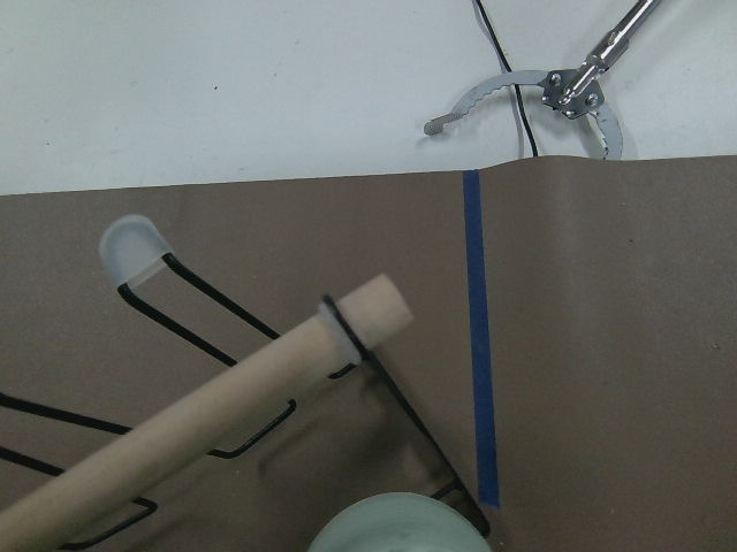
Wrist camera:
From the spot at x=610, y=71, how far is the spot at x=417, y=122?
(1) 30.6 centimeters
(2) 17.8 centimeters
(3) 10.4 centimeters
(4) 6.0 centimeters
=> 2
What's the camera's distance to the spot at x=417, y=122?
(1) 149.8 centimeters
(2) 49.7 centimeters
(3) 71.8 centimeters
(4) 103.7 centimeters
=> 2
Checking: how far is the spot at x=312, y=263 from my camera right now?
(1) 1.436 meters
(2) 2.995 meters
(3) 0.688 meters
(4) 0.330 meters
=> 4
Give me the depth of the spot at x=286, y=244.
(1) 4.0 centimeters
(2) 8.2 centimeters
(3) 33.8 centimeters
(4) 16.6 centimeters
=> 3
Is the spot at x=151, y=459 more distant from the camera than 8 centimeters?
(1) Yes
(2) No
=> 1
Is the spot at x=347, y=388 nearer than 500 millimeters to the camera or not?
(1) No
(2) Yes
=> 2
